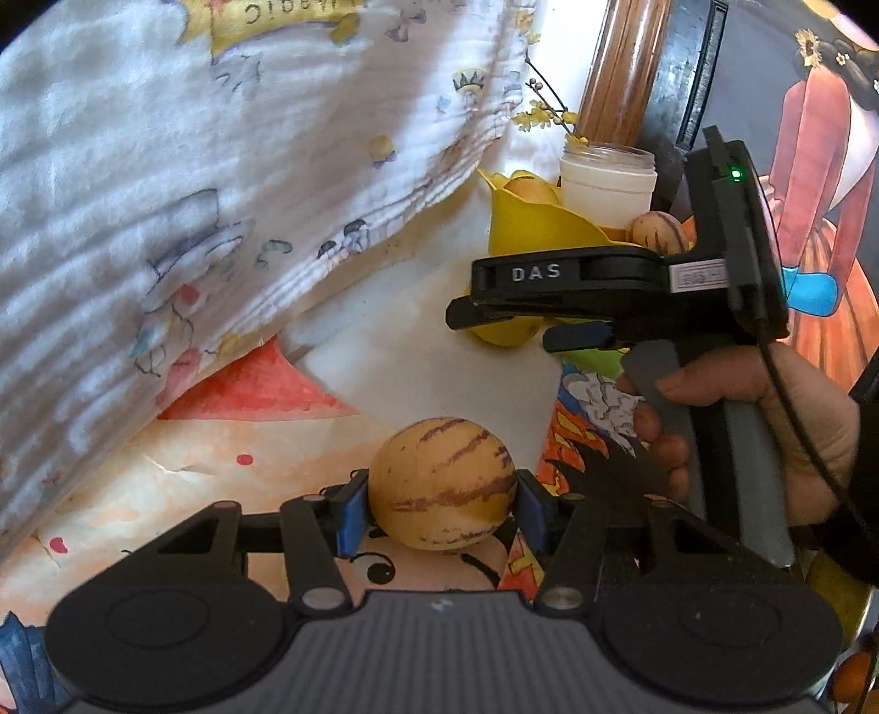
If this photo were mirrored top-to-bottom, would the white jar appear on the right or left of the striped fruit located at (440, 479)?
Right.

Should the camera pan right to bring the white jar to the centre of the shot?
Yes.

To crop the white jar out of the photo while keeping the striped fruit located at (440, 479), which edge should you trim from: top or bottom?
Top.

